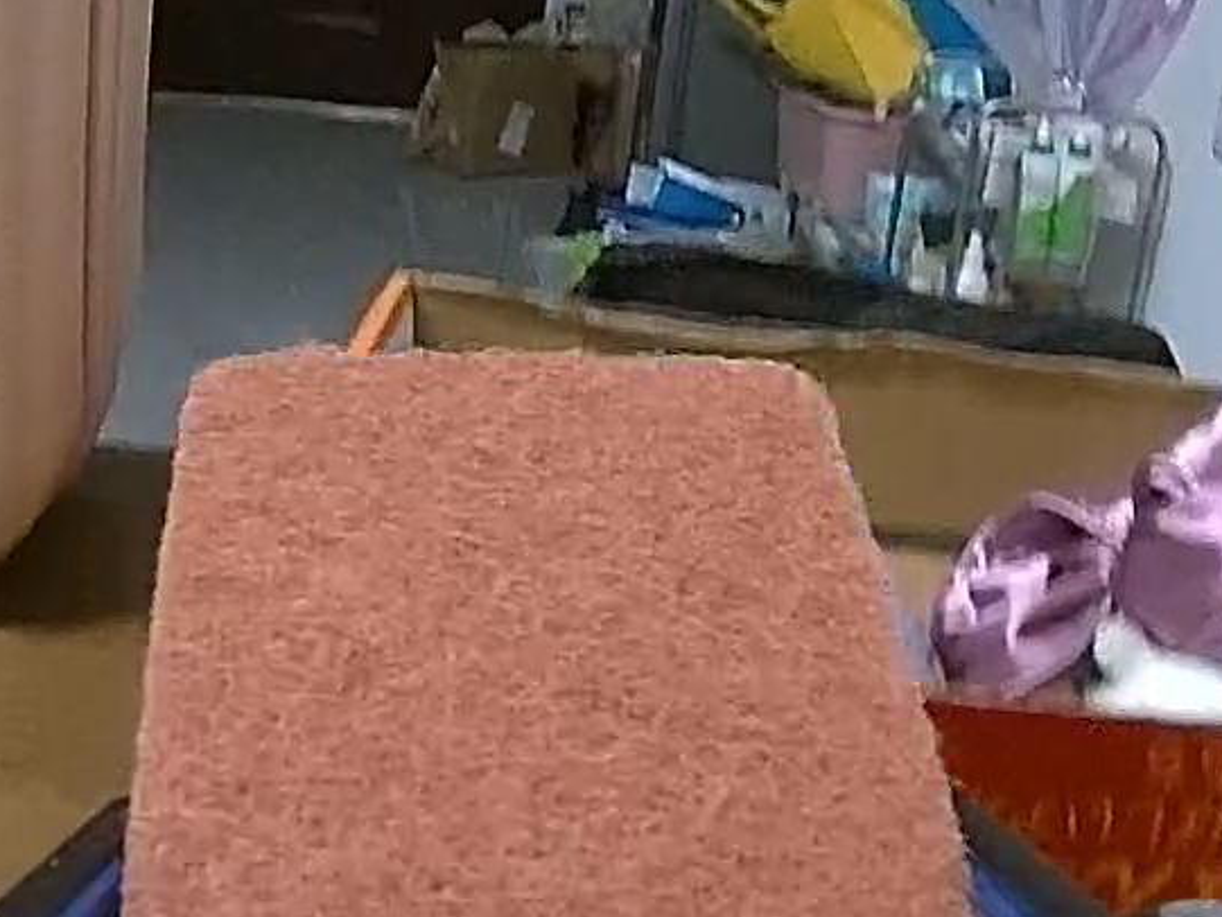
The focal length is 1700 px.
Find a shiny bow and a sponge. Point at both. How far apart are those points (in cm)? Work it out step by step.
Shiny bow: pixel (1155, 540), depth ≈ 38.3 cm
Sponge: pixel (545, 789), depth ≈ 13.3 cm
Gap in the image plane ≈ 14.3 cm
Depth gap = 38.3 - 13.3 = 25.0 cm
Total distance = √(gap in the image plane² + depth gap²) = √(14.3² + 25.0²) = 28.8 cm
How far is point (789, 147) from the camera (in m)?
2.802
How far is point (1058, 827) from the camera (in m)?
0.319
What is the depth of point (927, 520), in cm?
53.7
